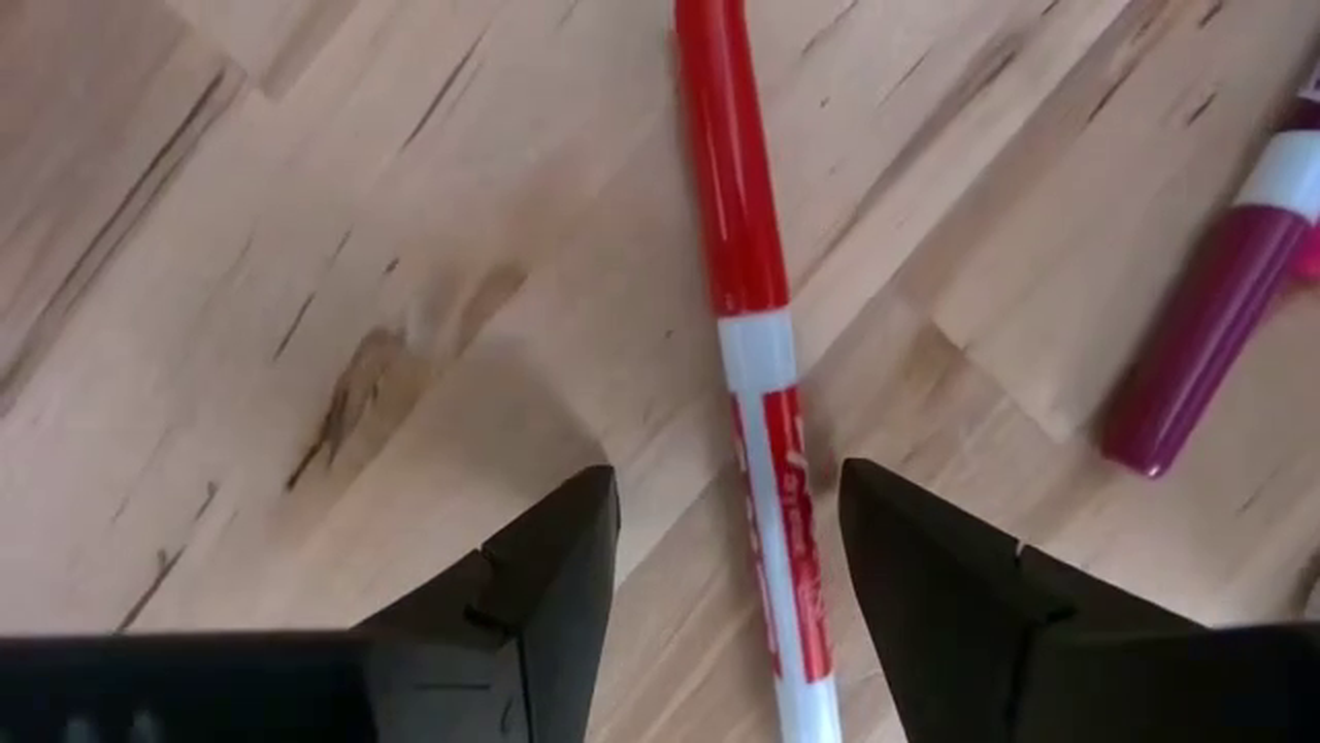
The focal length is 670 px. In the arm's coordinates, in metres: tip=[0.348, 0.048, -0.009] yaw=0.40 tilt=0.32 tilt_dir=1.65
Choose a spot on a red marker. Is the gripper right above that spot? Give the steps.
Red marker: pixel (749, 351)
Where the gripper would land: (739, 487)
Error right in the picture ≈ 0.001 m
Error up in the picture ≈ 0.022 m
Picture right, in the arm's axes = (cos(yaw), sin(yaw)) = (cos(0.40), sin(0.40)) = (0.921, 0.389)
Picture up, in the arm's axes = (-sin(yaw), cos(yaw)) = (-0.389, 0.921)
Move = error right × picture right + error up × picture up = 0.001 × (0.921, 0.389) + 0.022 × (-0.389, 0.921) = (-0.008, 0.021) m
Goal = tip + move = (0.348, 0.048) + (-0.008, 0.021) = (0.340, 0.069) m
Distance to move = √((-0.008)² + 0.021²) = 0.022 m
Lined up (within 0.02 m)? 0.022 ≥ 0.02, so no
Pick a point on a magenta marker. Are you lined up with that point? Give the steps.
Magenta marker: pixel (1217, 310)
Where the gripper would land: (739, 487)
Error right in the picture ≈ 0.077 m
Error up in the picture ≈ 0.029 m
Picture right, in the arm's axes = (cos(yaw), sin(yaw)) = (cos(0.40), sin(0.40)) = (0.921, 0.389)
Picture up, in the arm's axes = (-sin(yaw), cos(yaw)) = (-0.389, 0.921)
Move = error right × picture right + error up × picture up = 0.077 × (0.921, 0.389) + 0.029 × (-0.389, 0.921) = (0.060, 0.057) m
Goal = tip + move = (0.348, 0.048) + (0.060, 0.057) = (0.408, 0.105) m
Distance to move = √(0.060² + 0.057²) = 0.083 m
Lined up (within 0.02 m)? 0.083 ≥ 0.02, so no
